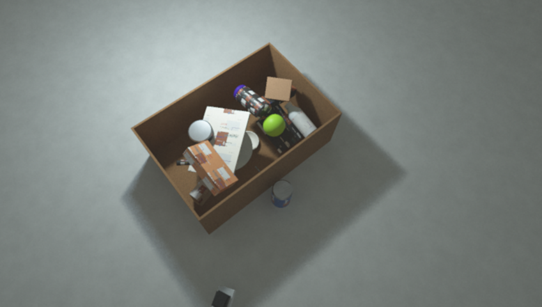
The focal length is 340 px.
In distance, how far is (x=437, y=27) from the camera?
1655 millimetres

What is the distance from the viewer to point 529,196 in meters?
1.313

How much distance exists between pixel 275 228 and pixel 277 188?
0.521 ft

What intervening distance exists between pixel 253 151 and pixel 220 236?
0.354 metres

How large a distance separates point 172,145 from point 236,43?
22.61 inches

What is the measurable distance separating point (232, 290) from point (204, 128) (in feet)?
1.772

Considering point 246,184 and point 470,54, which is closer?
point 246,184

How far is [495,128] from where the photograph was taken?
4.699 feet

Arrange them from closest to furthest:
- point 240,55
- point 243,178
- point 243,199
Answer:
point 243,199 → point 243,178 → point 240,55

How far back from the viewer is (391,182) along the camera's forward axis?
1.319 meters

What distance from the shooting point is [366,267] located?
1.187 m

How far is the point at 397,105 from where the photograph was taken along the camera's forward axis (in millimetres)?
1463

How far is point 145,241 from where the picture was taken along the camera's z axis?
47.24 inches

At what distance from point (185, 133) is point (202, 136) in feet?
0.755

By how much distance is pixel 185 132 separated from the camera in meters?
1.372

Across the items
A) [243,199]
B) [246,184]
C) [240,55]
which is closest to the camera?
[246,184]

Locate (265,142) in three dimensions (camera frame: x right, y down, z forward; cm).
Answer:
(-2.2, -4.2, 136.8)

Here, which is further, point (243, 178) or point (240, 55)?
point (240, 55)

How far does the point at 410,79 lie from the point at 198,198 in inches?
41.71

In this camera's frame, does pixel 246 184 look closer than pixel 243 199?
Yes

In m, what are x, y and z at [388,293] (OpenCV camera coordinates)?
(0.400, 0.476, 1.154)

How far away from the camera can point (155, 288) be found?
1138 millimetres

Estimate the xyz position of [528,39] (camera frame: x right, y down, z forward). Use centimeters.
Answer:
(124.4, -55.0, 164.1)
